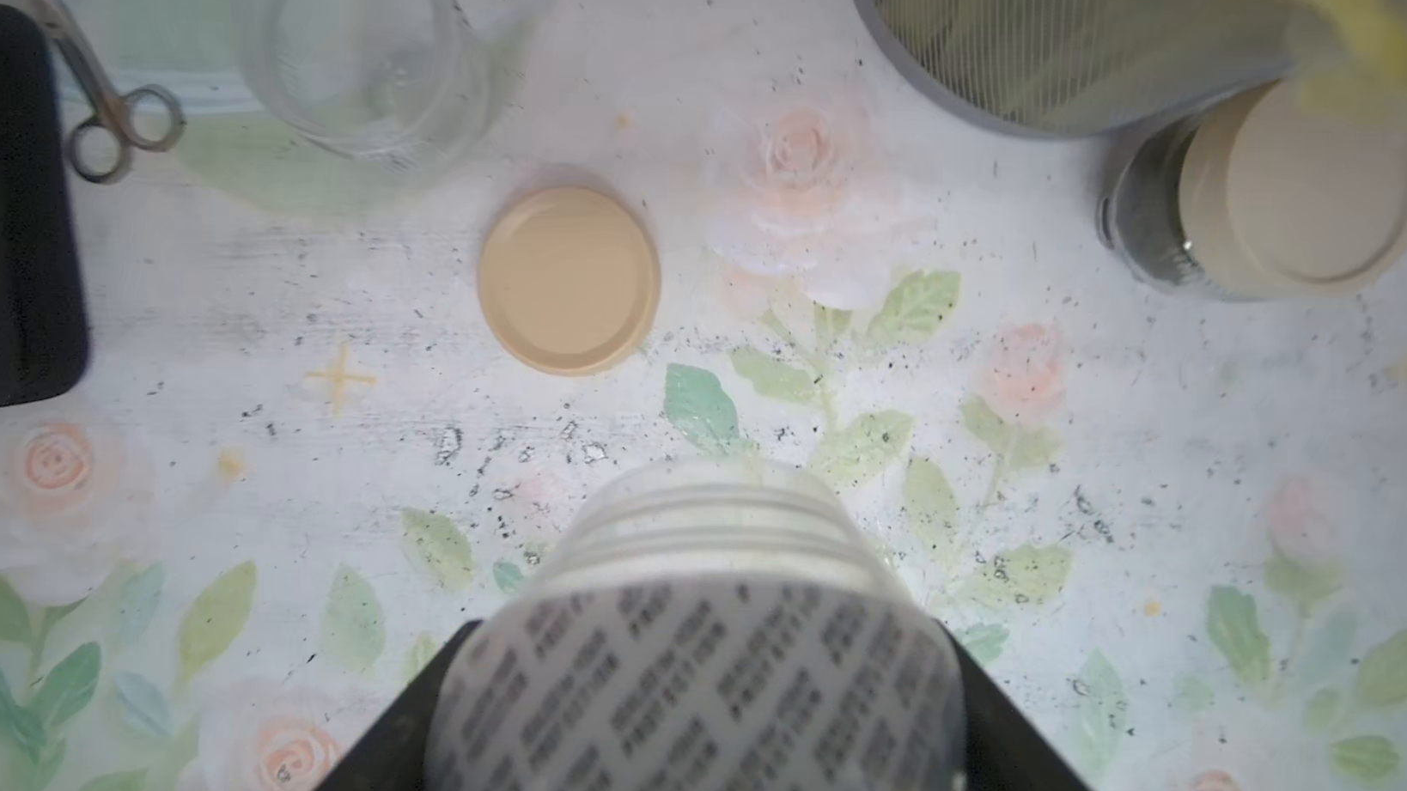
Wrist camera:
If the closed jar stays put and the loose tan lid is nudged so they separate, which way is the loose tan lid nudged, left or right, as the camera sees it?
left
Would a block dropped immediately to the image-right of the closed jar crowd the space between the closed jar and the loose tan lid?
no
